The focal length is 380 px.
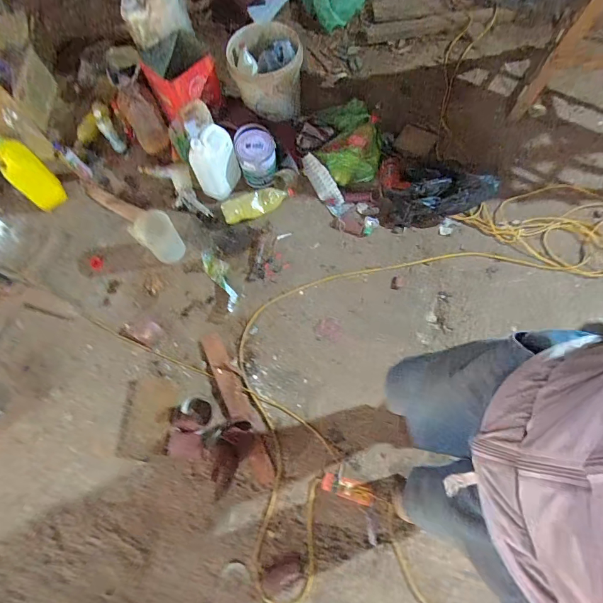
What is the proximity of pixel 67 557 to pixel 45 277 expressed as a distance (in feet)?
3.479

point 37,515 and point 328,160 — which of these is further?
point 328,160

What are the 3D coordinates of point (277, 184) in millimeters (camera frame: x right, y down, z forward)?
(-107, -530, 1694)

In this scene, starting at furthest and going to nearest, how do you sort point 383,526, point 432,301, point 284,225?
point 284,225 → point 432,301 → point 383,526

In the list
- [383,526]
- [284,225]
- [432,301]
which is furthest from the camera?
[284,225]

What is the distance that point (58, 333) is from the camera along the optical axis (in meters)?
1.520

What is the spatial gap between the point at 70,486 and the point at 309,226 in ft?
4.339

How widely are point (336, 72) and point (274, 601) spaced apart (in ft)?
7.797

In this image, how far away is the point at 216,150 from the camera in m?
1.530

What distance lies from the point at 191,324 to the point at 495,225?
1.300 metres

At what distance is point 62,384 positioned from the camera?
1.445m

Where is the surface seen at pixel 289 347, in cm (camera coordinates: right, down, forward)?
(-4.5, 17.7, 144.0)

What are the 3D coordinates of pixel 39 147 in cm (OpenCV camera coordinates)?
(-122.8, -72.1, 175.8)

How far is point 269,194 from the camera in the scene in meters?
1.681

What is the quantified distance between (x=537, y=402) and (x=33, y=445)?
1611 millimetres

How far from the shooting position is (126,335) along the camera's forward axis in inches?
59.17

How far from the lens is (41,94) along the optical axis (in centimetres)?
187.3

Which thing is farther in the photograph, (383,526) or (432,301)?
(432,301)

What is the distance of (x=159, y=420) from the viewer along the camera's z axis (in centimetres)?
132.5

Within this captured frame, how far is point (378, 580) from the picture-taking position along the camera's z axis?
1.145 metres

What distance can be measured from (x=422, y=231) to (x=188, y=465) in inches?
50.03

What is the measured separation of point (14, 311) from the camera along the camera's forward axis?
61.24 inches

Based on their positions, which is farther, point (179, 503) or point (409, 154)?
point (409, 154)
